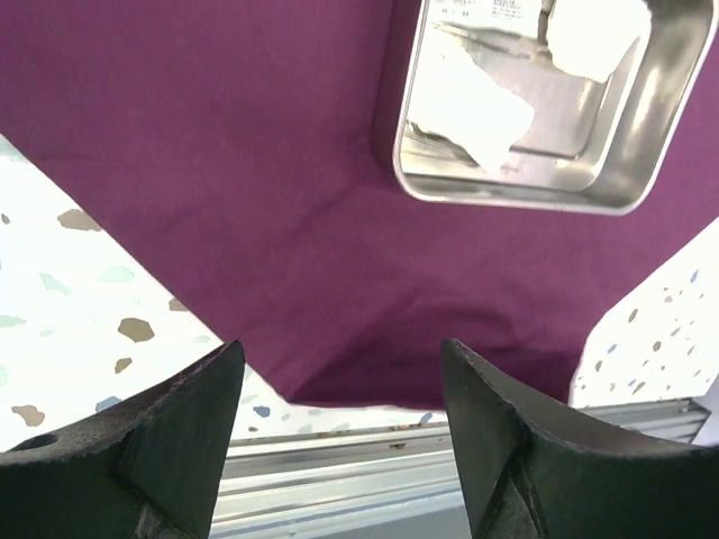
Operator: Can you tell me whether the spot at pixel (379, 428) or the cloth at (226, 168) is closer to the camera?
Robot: Should be the cloth at (226, 168).
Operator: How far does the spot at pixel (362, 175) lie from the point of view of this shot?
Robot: Roughly 28.4 centimetres from the viewpoint.
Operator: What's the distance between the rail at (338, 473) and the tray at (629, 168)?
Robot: Just about 36.4 centimetres.
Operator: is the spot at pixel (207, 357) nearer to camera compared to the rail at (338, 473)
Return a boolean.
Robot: True
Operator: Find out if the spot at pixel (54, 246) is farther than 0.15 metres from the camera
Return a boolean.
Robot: True
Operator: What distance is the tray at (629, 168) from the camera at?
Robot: I'd say 35.5 centimetres.
